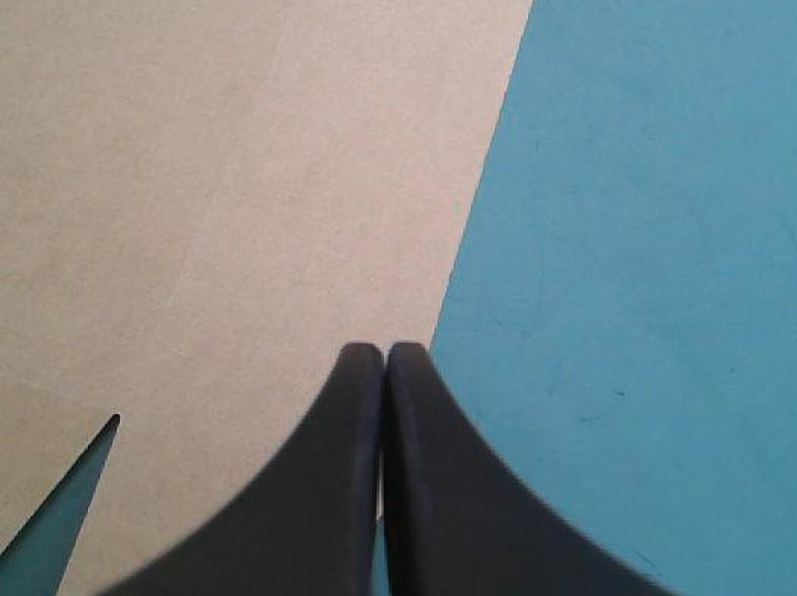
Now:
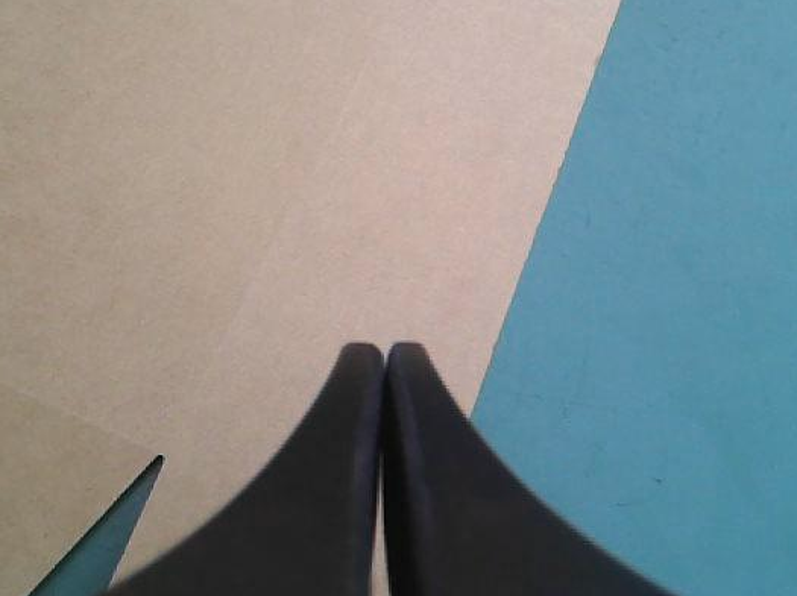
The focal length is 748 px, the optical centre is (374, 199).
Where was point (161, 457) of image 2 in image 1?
[117, 416]
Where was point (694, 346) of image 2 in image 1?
[649, 259]
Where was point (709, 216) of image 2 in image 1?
[658, 128]
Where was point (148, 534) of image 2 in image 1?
[110, 493]
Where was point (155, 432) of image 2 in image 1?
[109, 392]
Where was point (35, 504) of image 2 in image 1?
out of view
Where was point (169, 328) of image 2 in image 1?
[114, 287]
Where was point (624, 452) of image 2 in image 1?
[585, 369]
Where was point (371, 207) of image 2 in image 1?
[314, 147]
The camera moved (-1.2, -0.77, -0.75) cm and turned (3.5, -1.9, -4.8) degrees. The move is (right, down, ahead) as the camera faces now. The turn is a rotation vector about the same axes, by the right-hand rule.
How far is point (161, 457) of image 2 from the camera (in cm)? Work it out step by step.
Match in image 1: (117, 416)
Lens distortion: small
With the camera's turn undone = (117, 416) rotated by (-3.5, 1.9, 4.8) degrees = (121, 442)
Shift in x = 121 − 161 = -40 px
Pixels from centre = 121 − 374 = -253 px
Depth = (focal length × move right − pixels from centre × move ahead) ÷ shift = (748 × (-1.2) − (-253) × (-0.75)) ÷ (-40) = (-897.6 − 189.75) ÷ (-40) = -1087.35 ÷ (-40) = 27.2 cm
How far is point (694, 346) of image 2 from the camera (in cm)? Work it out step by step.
Match in image 1: (649, 259)
Lens distortion: small
With the camera's turn undone = (649, 259) rotated by (-3.5, 1.9, 4.8) degrees = (672, 331)
Shift in x = 672 − 694 = -22 px
Pixels from centre = 672 − 374 = 298 px
Depth = (focal length × move right − pixels from centre × move ahead) ÷ shift = (748 × (-1.2) − 298 × (-0.75)) ÷ (-22) = (-897.6 − (-223.5)) ÷ (-22) = -674.1 ÷ (-22) = 30.6 cm
